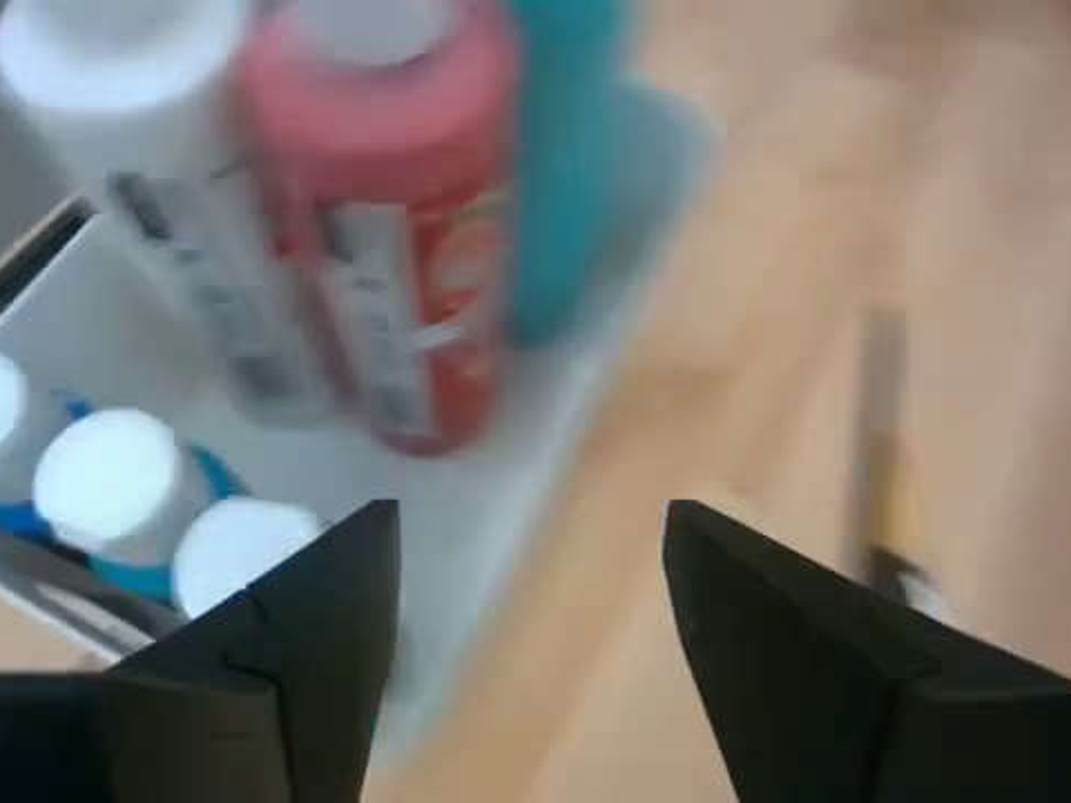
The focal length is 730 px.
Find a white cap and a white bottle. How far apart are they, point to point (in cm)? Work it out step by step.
White cap: pixel (246, 534), depth ~ 12.9 cm
White bottle: pixel (112, 68), depth ~ 12.6 cm
Gap in the image plane ~ 8.5 cm
Depth gap = 12.9 - 12.6 = 0.3 cm
Straight-line distance = sqrt(gap in the image plane**2 + depth gap**2) = sqrt(8.5**2 + 0.3**2) = 8.5 cm
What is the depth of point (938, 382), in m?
0.252
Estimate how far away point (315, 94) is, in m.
0.120
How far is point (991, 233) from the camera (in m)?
0.280
